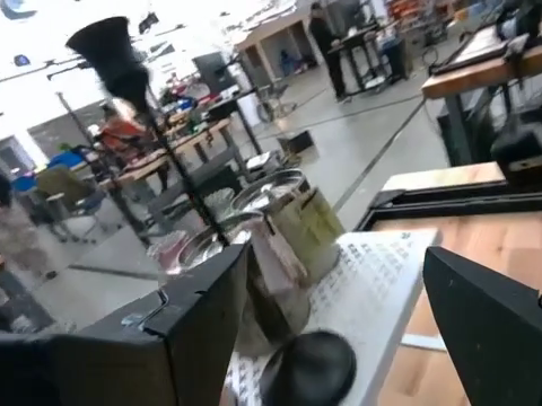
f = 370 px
Is the rack seen at (x=376, y=272) on the left or right of the gripper as seen in the photo?
The answer is right.

How far above or below the gripper's pointing line does the rack seen at (x=376, y=272) sit in the in-hand camera?
I'd say 121 mm down.

